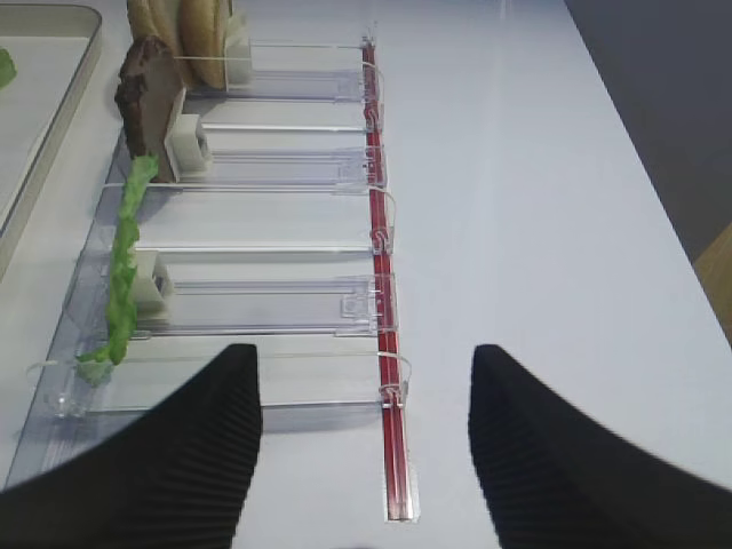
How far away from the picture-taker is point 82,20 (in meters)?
0.483

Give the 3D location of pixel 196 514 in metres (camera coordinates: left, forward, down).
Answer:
(0.025, 0.081, 0.037)

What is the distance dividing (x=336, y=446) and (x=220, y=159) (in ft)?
0.748

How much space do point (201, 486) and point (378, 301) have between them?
25.9 cm

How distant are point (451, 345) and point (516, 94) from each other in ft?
0.832

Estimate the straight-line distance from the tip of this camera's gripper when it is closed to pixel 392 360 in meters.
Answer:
0.198

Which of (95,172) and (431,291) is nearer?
(431,291)

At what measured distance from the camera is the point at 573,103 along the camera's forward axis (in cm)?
47.1

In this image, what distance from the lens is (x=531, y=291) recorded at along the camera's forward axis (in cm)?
35.1

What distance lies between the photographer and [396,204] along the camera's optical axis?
390 millimetres

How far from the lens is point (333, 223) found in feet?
1.235

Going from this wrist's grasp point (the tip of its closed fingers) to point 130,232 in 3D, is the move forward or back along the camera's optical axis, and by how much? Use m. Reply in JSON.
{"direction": "forward", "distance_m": 0.108}

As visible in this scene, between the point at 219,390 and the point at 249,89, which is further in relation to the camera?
the point at 249,89

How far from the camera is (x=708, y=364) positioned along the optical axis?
32.6cm

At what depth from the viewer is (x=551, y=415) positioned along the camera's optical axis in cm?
8.7

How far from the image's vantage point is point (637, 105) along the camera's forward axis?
22.50 inches

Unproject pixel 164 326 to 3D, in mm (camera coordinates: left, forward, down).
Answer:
(118, 323, 40)

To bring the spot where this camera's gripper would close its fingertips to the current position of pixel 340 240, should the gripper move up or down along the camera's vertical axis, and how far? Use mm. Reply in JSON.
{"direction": "up", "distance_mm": 36}

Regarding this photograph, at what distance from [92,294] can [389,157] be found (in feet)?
0.727

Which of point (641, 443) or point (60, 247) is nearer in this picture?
point (641, 443)

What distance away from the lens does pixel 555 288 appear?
35.3cm

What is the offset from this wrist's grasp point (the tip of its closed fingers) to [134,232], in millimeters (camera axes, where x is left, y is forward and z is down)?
(96, 109, -35)

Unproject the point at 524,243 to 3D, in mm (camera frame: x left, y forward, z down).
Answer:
(-104, 374, -10)

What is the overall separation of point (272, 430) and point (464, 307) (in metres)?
0.134

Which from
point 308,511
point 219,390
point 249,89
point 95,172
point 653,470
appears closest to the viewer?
point 653,470

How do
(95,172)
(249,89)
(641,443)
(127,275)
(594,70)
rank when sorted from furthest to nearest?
(594,70) > (249,89) > (95,172) > (641,443) > (127,275)

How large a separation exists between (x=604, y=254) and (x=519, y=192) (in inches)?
2.84
